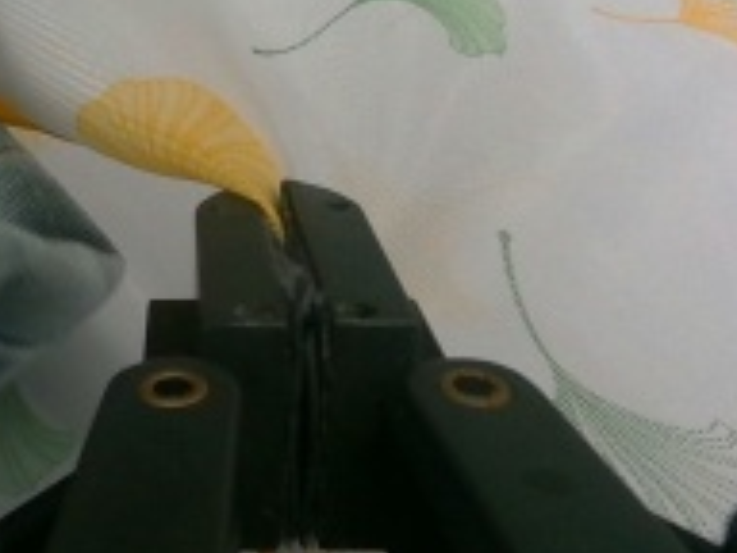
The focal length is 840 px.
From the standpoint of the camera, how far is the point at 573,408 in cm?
20.7

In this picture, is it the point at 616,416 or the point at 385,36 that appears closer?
the point at 616,416

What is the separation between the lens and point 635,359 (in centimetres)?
21.5

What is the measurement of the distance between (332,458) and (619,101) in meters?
0.20

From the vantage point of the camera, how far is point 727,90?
25.6 cm

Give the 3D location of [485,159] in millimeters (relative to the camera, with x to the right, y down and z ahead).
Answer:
(31, -32, 238)

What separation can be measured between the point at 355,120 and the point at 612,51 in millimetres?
80

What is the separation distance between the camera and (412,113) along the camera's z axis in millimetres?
243

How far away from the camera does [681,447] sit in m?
0.20

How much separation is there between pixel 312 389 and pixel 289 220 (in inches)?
1.27

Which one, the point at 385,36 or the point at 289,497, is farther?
the point at 385,36

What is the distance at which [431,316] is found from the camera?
21.4 centimetres

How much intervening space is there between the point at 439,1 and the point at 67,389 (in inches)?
6.43

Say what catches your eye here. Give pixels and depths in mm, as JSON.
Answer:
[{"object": "leaf cloth", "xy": [619, 132], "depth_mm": 246}]

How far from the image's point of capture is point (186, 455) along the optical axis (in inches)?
2.47

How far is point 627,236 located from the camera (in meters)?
0.23

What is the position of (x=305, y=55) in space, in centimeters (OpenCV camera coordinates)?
(-1.9, -6.7, 25.0)

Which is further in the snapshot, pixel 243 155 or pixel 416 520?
pixel 243 155
